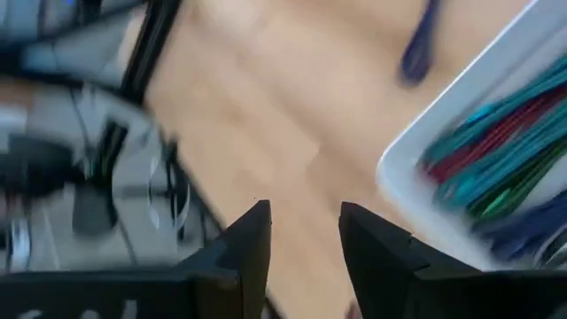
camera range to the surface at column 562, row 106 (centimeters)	19.7
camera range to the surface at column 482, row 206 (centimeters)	22.8
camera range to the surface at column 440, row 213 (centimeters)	24.6
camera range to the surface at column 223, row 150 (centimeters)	43.9
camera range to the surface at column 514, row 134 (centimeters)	21.5
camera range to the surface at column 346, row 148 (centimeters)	31.6
